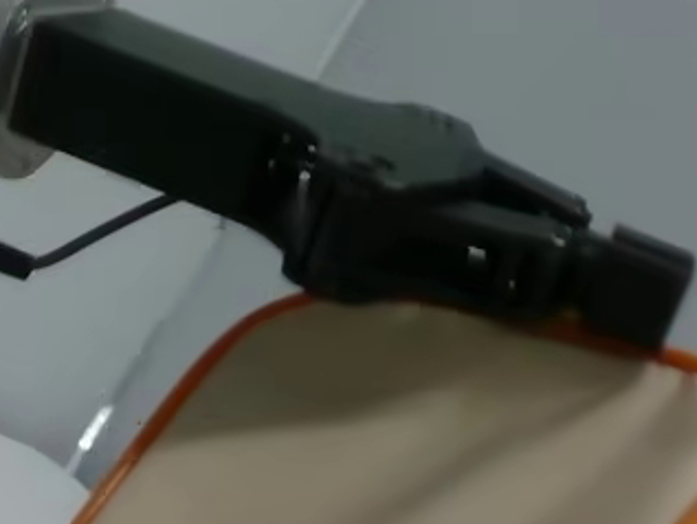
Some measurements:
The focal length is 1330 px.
The real-world distance between the surface at (695, 38) and the surface at (155, 49) is approximately 19.8 inches.
The surface at (31, 353) is farther from the camera than the surface at (130, 119) by 25.1 inches.
The depth at the surface at (445, 25) is 33.4 inches.
